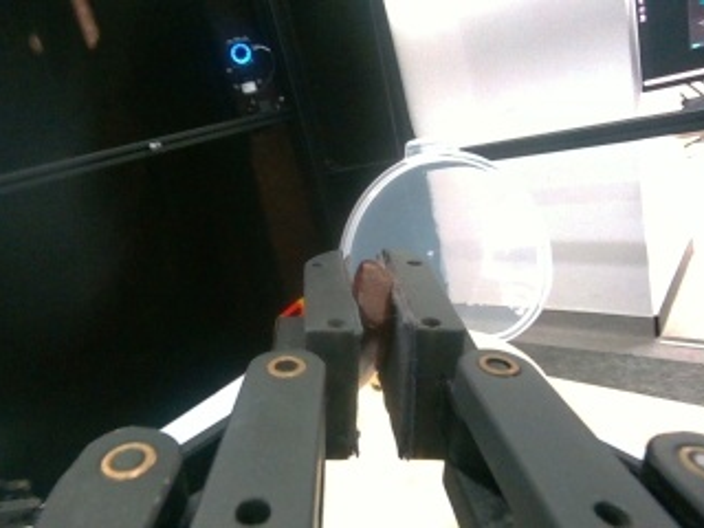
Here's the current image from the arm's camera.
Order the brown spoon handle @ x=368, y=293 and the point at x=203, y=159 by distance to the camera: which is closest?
brown spoon handle @ x=368, y=293
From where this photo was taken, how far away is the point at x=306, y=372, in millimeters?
69
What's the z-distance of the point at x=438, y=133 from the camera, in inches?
70.3
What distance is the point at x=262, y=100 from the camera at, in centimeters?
145.6
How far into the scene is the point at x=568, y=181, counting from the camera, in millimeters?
1675
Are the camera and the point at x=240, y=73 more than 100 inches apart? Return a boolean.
False
